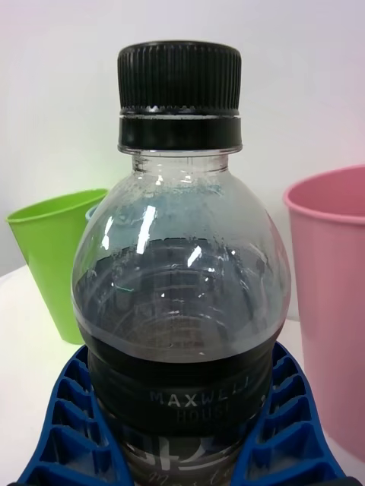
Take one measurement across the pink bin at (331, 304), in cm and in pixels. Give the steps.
True size: about 24.3 cm
Edge pixels: (324, 173), (324, 429)
Apparent size = 429 - 173 = 256 px
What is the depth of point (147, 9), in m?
0.378
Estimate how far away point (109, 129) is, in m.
0.504
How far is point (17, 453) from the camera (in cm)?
32.4
